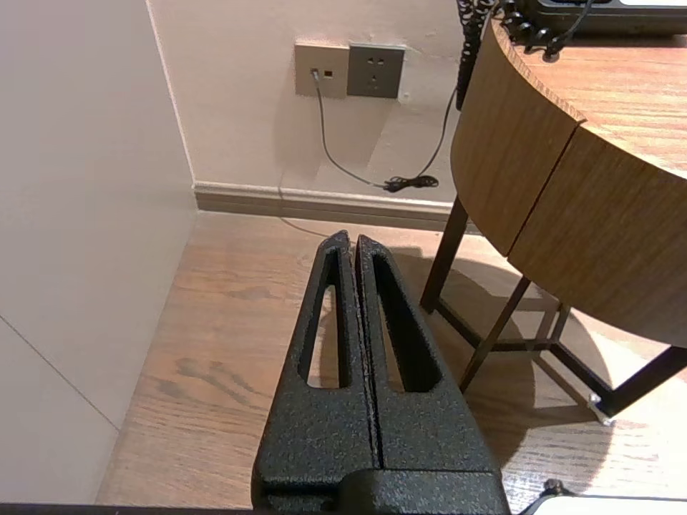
Query: Report the depth value at the wall socket at pixel 351,69. Use centimetres. Roughly is fine.
Result: 92 centimetres
Query: what's the real distance the spot at 194,309 to the wall socket at pixel 351,69
Use centimetres. Roughly is fine.
Result: 60 centimetres
Query: From where this photo was taken, how far away is the spot at 214,405? Use centimetres. Roughly is fine.
Result: 86 centimetres
Query: Calculate the distance from the spot at 214,405 to the spot at 266,171. Use centimetres. Roughly is fine.
Result: 57 centimetres
